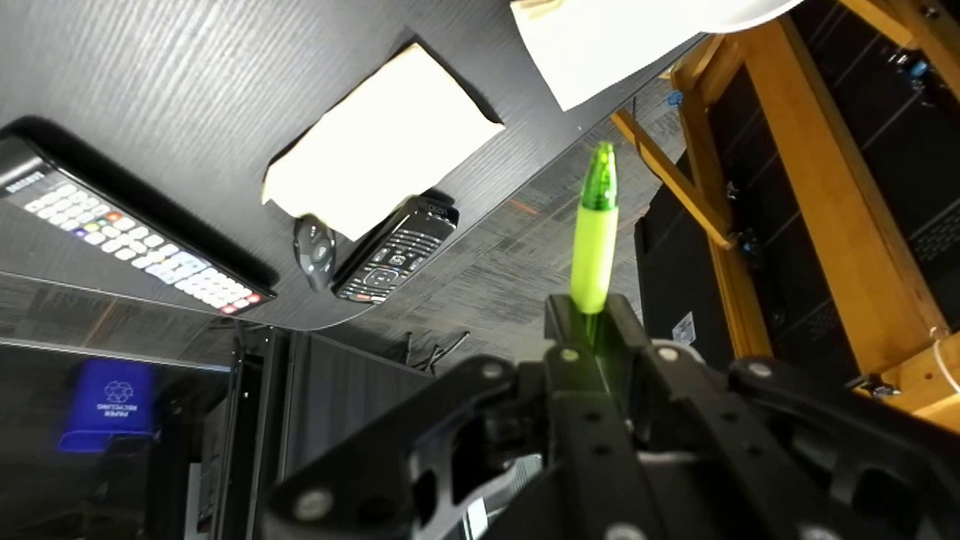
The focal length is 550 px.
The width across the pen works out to 1 cm.
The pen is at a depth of 15 cm.
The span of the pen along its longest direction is 5 cm.
